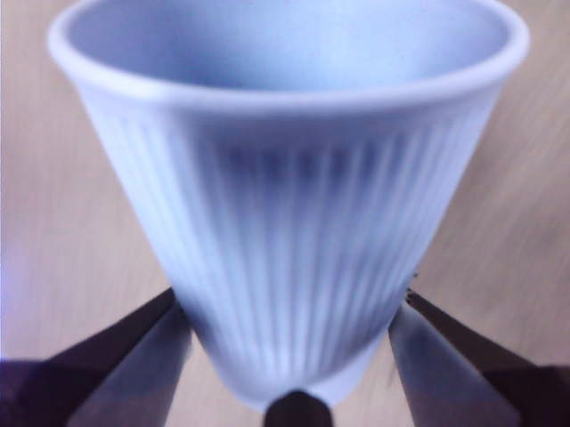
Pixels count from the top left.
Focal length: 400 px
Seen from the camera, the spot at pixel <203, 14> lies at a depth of 9.6cm.
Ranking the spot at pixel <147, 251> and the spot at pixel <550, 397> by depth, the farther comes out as the spot at pixel <147, 251>.
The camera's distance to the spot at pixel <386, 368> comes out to 19.5cm.
